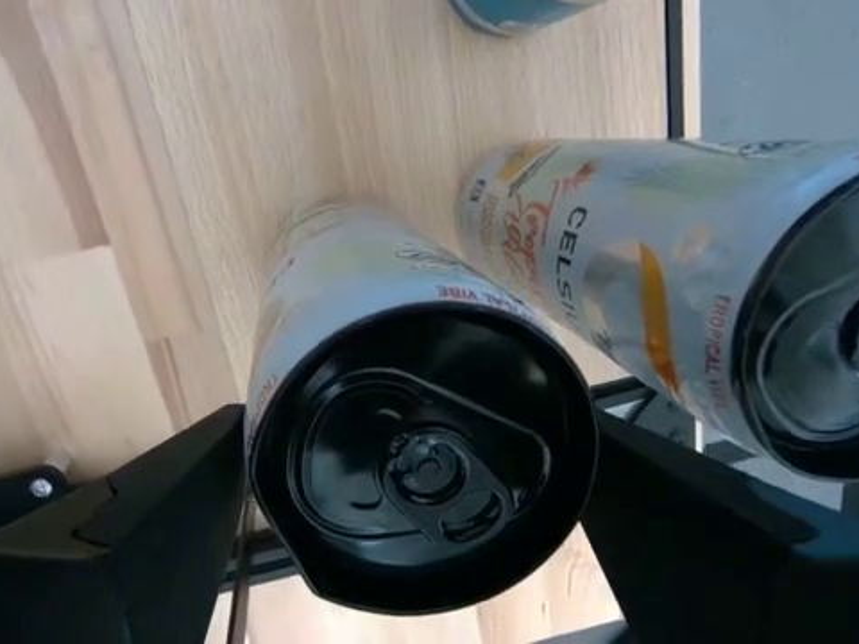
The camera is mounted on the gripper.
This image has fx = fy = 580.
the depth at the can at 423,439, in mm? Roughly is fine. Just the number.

89

